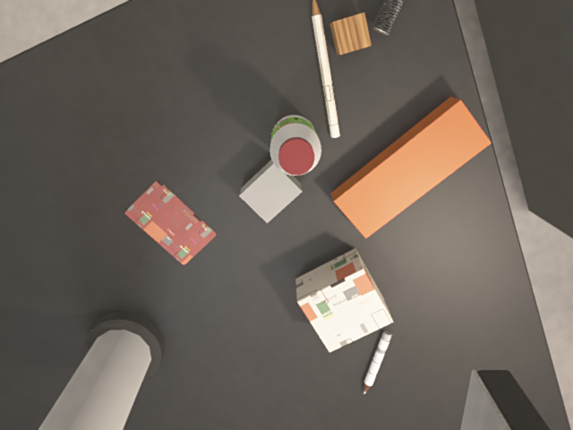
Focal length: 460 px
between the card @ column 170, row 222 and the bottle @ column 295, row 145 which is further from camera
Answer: card
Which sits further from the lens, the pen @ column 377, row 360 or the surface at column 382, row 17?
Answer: pen @ column 377, row 360
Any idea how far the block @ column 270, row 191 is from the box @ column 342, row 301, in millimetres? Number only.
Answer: 135
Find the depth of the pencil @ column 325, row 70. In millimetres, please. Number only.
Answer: 439
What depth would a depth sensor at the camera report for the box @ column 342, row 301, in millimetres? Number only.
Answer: 473
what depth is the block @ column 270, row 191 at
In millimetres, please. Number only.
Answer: 457
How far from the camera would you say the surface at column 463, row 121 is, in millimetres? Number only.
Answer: 437
